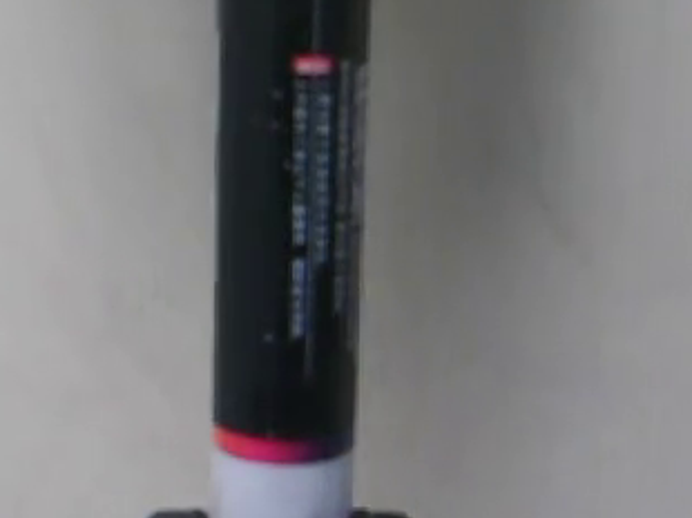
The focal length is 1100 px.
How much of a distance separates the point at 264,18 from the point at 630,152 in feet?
0.206

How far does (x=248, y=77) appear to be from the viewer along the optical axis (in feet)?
0.310

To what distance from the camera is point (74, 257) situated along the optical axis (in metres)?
0.162

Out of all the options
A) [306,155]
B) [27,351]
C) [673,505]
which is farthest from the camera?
[27,351]

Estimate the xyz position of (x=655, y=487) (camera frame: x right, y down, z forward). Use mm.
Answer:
(41, 30, 148)

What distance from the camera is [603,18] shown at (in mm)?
136

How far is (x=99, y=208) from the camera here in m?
0.159

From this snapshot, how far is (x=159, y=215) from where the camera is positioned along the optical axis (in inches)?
6.19

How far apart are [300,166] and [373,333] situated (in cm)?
6.2

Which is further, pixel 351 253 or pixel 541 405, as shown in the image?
pixel 541 405

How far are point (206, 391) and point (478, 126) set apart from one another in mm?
56

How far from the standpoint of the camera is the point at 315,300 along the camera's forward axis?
0.097 metres

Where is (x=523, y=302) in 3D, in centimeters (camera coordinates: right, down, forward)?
(2.3, 0.6, 14.7)

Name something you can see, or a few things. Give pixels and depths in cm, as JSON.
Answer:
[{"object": "marker", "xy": [293, 152], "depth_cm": 9.4}]

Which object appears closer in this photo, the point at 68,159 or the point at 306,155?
the point at 306,155

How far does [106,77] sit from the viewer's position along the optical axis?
0.154 meters

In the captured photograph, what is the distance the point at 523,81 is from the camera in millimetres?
140

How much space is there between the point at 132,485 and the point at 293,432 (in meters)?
0.078
